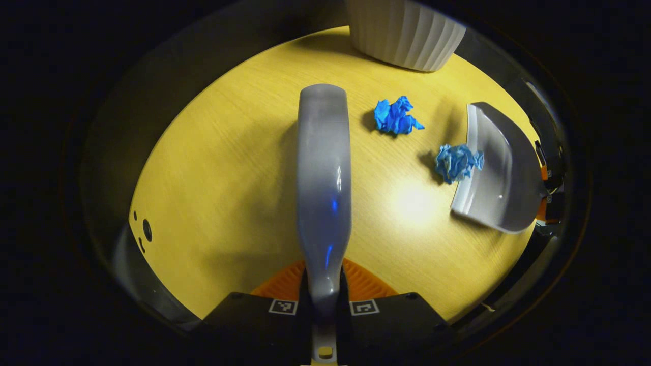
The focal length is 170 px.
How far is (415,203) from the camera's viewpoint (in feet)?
0.49

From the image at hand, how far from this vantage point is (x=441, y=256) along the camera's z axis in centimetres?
13.8

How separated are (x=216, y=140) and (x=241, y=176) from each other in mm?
75

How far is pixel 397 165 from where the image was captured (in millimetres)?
158

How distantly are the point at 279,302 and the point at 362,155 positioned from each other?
15.8 cm

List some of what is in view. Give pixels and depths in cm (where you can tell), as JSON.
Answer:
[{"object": "grey dustpan", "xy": [501, 178]}, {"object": "paler ball", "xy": [456, 162], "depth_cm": 12.1}, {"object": "grey broom", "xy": [324, 173], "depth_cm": 9.9}, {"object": "white ribbed garbage bin", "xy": [405, 31]}, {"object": "yellow desktop", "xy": [224, 168], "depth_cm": 16.8}, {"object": "darker ball", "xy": [395, 116], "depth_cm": 15.0}]

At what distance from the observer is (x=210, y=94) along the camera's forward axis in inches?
7.40

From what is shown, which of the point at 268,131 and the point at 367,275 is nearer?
the point at 367,275

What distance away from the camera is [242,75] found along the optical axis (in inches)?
7.50

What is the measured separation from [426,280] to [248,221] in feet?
0.72

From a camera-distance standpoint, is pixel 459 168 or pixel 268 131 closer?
pixel 459 168

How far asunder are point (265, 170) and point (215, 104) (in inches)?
6.65

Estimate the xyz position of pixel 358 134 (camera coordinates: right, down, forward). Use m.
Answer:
(0.036, -0.063, 0.166)

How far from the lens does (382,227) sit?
148 millimetres

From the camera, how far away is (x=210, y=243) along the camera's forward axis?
153 millimetres

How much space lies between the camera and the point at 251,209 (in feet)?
0.52

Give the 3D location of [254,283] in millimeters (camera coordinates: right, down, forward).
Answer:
(-81, 126, 142)
